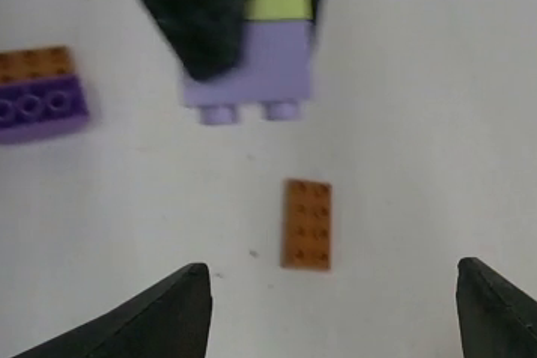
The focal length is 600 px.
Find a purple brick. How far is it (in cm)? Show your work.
Position in the image: (45, 107)
Edge pixels: (25, 81), (34, 139)
Apparent size = √((34 - 25)² + (139 - 81)²) = 59 px
Real size ≈ 3.7 cm
Distance = focal length · real size / apparent size = 600 · 3.7 / 59 = 37.6 cm
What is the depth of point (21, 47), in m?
0.394
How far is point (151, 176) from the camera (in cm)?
39.3
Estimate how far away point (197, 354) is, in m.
0.138
